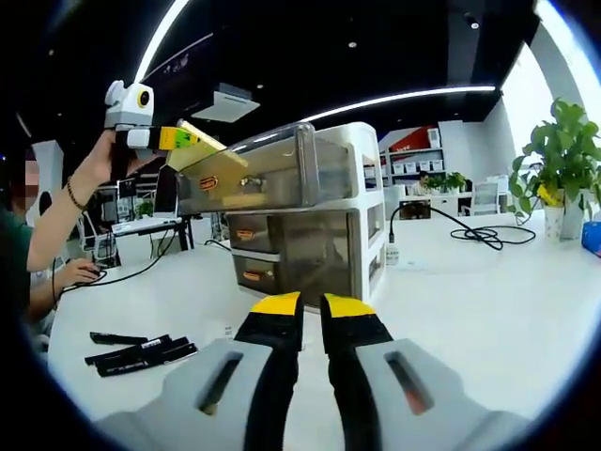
1. Distance of the yellow packet located at (208, 148) from the lens, in mm? A rough figure will do. Leave out the unit.
203
2. Give me the depth of the spot at pixel (238, 249). I need it in mm. A rough figure will do. Leave out the unit.
310
3. I want to know how far the spot at pixel (212, 325) is from the camera. I need it in mm. A rough figure will do. Leave out the unit.
201
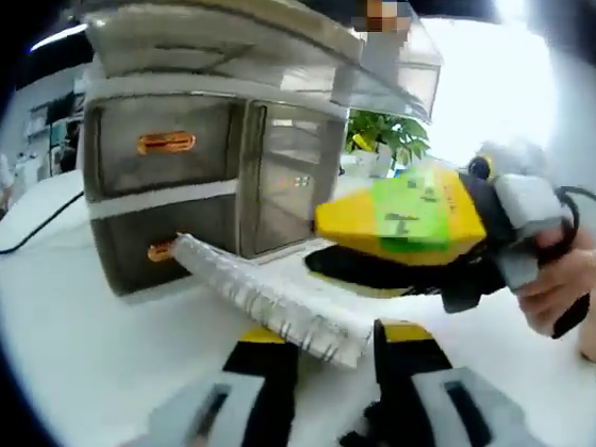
4. Distance of the spot at pixel (194, 136) from the lens, in mm? A rough figure will do. Leave out the unit.
123
5. Give me the depth of the green plant located at (391, 134). I need it in mm. A rough figure will do. Leave out the unit.
662
6. I want to know how far the spot at pixel (317, 72) is from the camera. I need it in mm. A rough figure will do. Leave out the unit.
162
